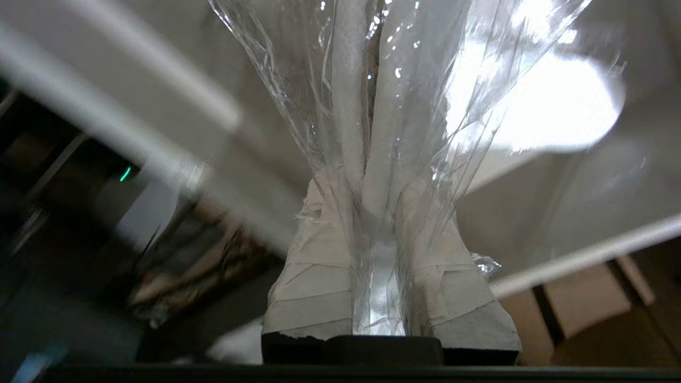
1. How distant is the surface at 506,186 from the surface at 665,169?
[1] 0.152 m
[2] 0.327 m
1
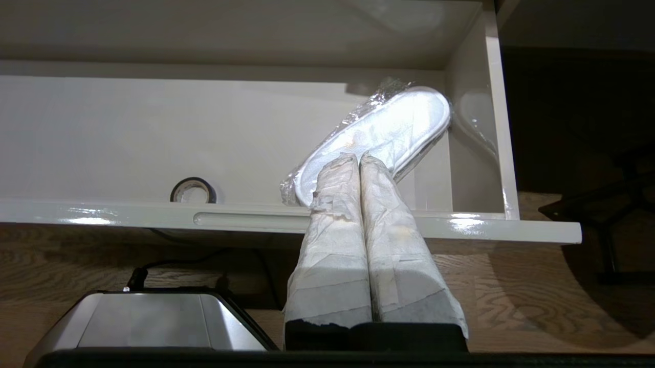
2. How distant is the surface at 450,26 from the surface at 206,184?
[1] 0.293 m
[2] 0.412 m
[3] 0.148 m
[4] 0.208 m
2
